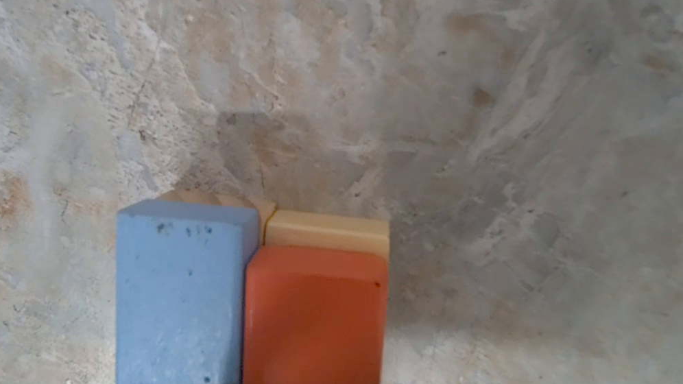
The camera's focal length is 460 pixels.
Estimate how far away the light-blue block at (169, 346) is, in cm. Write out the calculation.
Physical span ≈ 2.9 cm
Edges: (116, 342), (241, 353)
Span in pixels = sqrt((241 - 116)^2 + (353 - 342)^2) = 125 px
Distance from the camera = focal length * physical span / span in pixels = 460 * 2.9 / 125 = 10.7 cm
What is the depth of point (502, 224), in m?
0.118
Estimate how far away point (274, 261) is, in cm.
10.1
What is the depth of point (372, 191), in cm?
12.2
